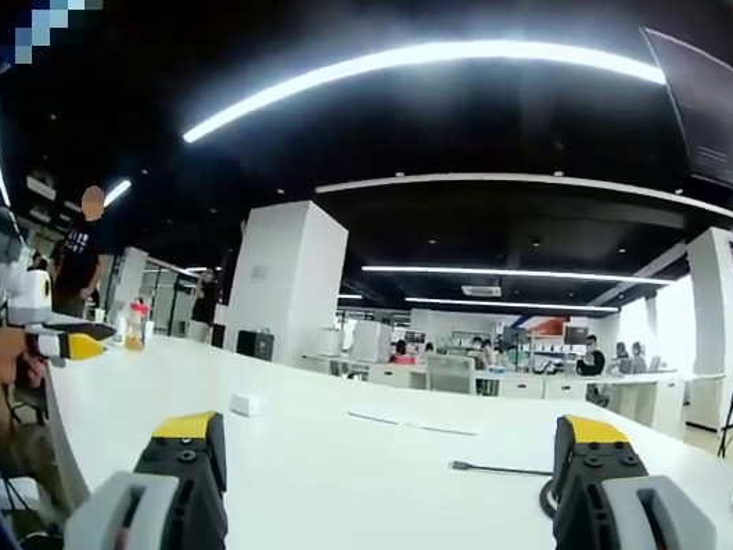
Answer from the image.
Between the point at <453, 71> and the point at <302, 142>, which is further from where the shot was taken?

the point at <302, 142>

So how far away from us is the point at <433, 304> in this picture? No need to be exact. Don't use digits.

five hundred sixty centimetres

Out of the point at <417, 283> and the point at <281, 56>, which is closer in?

the point at <281, 56>

Give me the depth of the point at <394, 262>. No need to be exact. Don't use digits.

five hundred fifty-one centimetres

Report the depth value at the point at <304, 161>. No need to be exact. Don't use digits.

three hundred eighteen centimetres

